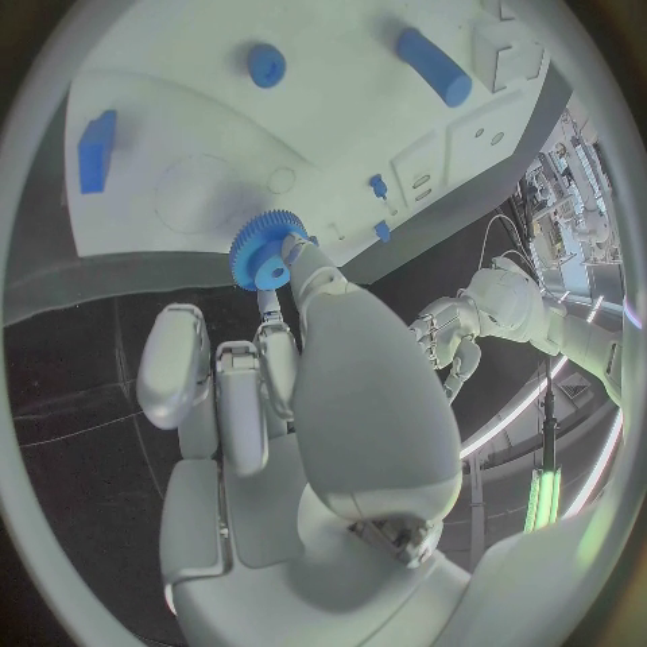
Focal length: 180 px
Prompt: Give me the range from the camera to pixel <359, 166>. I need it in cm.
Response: About 14.2 centimeters from the camera.

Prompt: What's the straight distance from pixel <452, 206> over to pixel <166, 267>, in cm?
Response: roughly 49.5 centimeters

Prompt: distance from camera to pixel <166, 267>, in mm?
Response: 141 millimeters, roughly.

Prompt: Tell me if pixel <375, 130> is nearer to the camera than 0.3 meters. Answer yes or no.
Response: yes

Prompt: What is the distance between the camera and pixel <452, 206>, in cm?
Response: I'd estimate 30.2 centimeters.

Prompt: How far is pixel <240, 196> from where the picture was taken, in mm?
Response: The depth is 121 millimeters.

